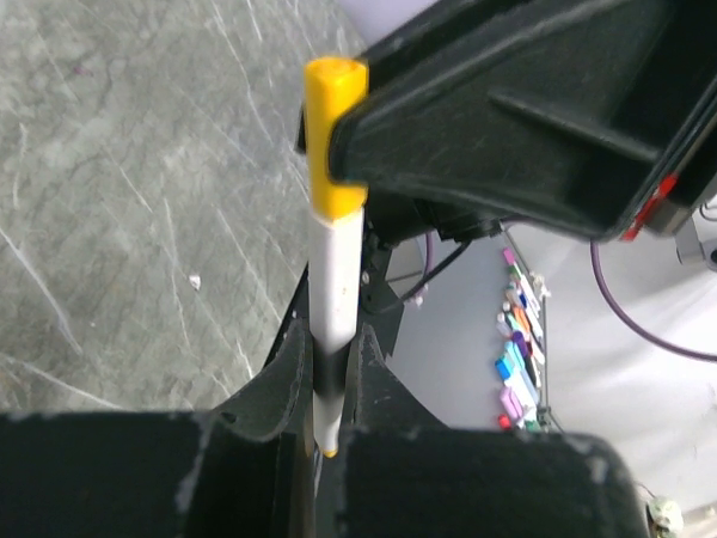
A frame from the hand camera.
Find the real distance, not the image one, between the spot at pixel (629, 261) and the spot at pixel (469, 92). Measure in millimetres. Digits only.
978
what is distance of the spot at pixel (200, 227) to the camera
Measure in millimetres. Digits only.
310
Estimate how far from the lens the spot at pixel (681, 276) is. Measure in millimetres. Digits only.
925
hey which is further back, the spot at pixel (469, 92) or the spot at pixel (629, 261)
spot at pixel (629, 261)
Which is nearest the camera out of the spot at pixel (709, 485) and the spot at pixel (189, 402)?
spot at pixel (189, 402)
